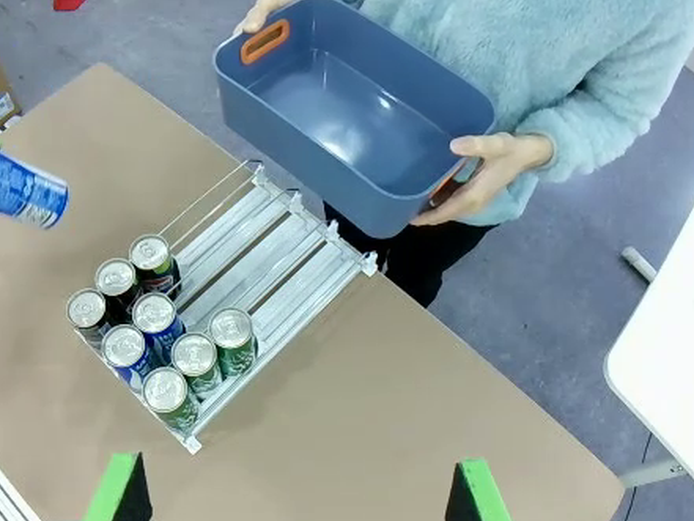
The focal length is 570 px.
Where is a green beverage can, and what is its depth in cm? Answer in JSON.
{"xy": [232, 331], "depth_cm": 64.5}
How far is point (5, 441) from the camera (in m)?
0.724
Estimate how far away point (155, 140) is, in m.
0.918
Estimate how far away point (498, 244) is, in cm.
190.3
